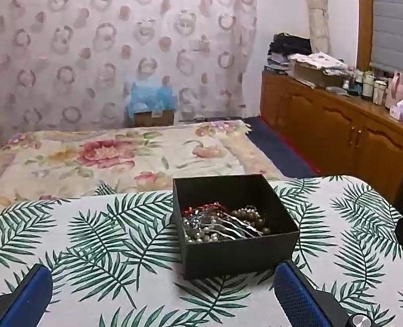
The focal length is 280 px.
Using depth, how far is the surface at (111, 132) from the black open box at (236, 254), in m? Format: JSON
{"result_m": 1.28}
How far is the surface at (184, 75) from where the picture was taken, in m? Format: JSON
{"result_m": 2.15}
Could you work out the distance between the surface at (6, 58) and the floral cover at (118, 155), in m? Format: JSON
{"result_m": 1.40}
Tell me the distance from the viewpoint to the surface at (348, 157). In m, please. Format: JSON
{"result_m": 1.49}
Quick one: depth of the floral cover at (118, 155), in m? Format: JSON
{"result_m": 1.20}
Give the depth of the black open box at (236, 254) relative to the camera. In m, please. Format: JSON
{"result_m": 0.28}
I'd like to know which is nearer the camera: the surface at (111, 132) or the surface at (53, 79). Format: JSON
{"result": "surface at (111, 132)"}
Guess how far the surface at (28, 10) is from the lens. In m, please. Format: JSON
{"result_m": 1.53}
